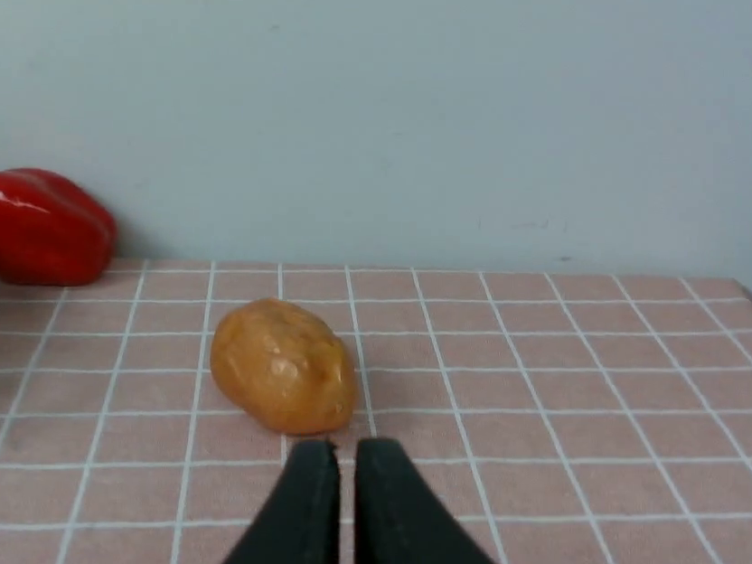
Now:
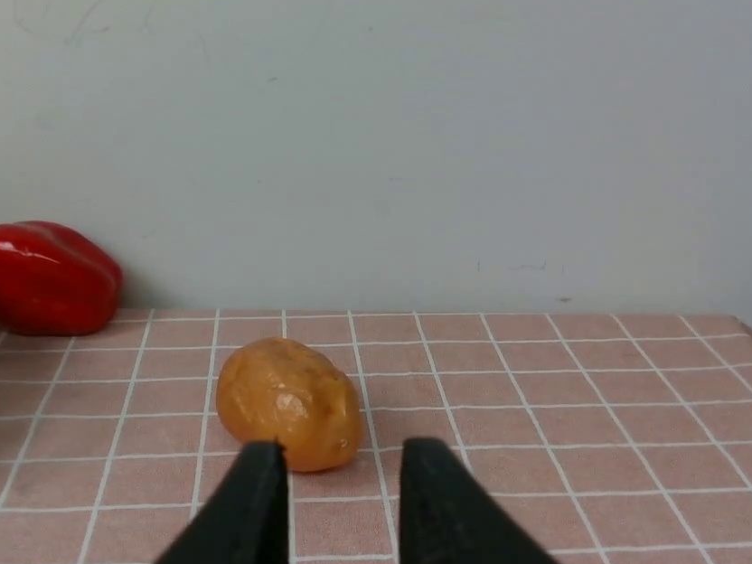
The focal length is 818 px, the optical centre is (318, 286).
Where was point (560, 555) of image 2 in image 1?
[549, 524]
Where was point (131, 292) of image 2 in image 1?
[125, 242]
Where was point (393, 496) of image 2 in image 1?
hidden
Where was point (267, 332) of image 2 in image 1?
[263, 286]
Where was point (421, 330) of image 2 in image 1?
[419, 287]
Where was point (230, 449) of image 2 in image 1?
[225, 410]
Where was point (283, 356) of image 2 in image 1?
[279, 320]
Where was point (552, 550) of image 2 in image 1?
[541, 520]
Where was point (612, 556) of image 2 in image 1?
[602, 524]
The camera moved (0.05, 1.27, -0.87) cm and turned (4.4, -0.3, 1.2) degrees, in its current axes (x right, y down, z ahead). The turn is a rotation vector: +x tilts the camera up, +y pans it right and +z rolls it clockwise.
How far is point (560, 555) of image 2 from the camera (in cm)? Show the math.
Same point in image 1: (549, 524)
Lens distortion: small
Without the rotation = (549, 524) rotated by (-4.4, 0.3, -1.2) degrees = (565, 589)
Disparity in y = 589 - 555 = 34 px
Pixels from centre = 589 - 286 = 303 px
Depth = (focal length * move down - pixels from centre * move ahead) / disparity = (818 * 1.27 - 303 * (-0.87)) / 34 = (1038.86 - (-263.61)) / 34 = 1302.47 / 34 = 38.3 cm
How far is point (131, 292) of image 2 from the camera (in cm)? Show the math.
Same point in image 1: (125, 242)
Lens distortion: small
Without the rotation = (125, 242) rotated by (-4.4, 0.3, -1.2) degrees = (129, 309)
Disparity in y = 309 - 292 = 17 px
Pixels from centre = 309 - 286 = 23 px
Depth = (focal length * move down - pixels from centre * move ahead) / disparity = (818 * 1.27 - 23 * (-0.87)) / 17 = (1038.86 - (-20.01)) / 17 = 1058.87 / 17 = 62.3 cm
